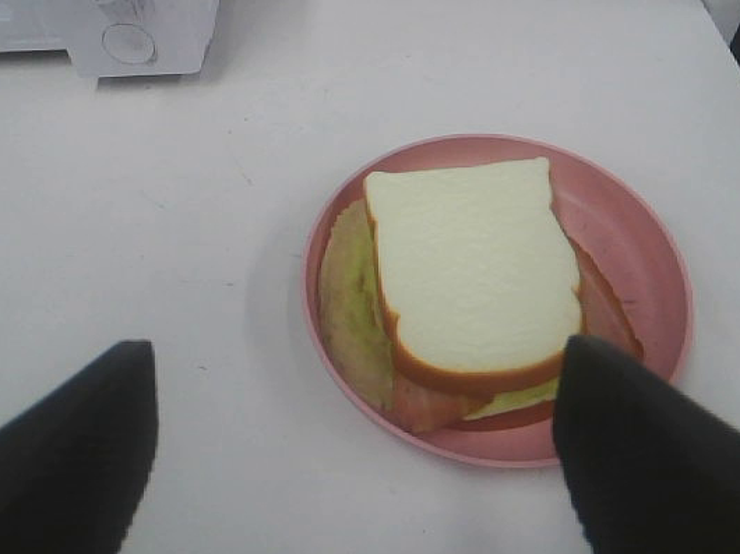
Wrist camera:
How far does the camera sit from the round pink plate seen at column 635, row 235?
41.1 centimetres
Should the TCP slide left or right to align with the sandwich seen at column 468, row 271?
Right
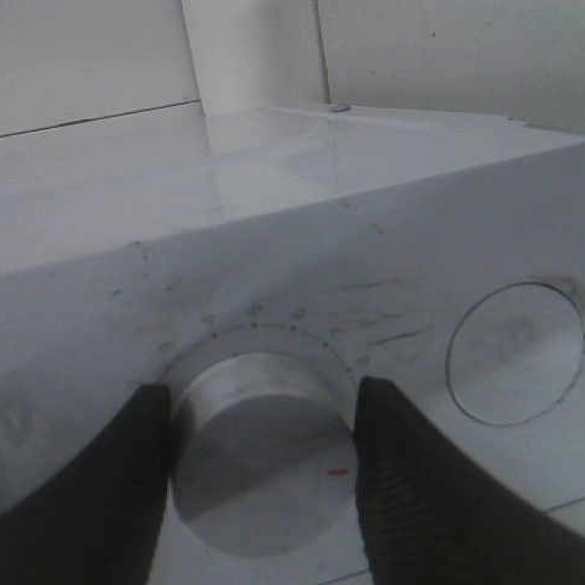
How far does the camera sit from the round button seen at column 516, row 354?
14.1 centimetres
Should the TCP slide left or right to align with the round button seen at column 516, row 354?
Right
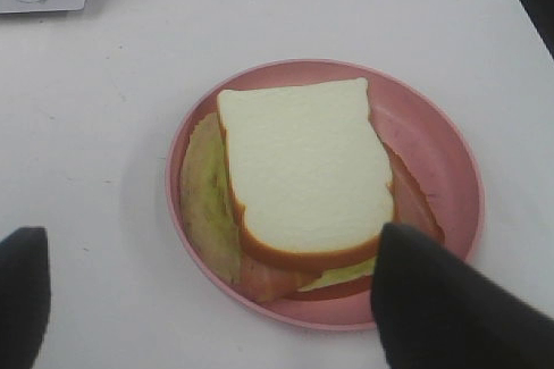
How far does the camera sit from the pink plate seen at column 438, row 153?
41.0 centimetres
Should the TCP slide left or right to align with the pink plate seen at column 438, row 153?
Right
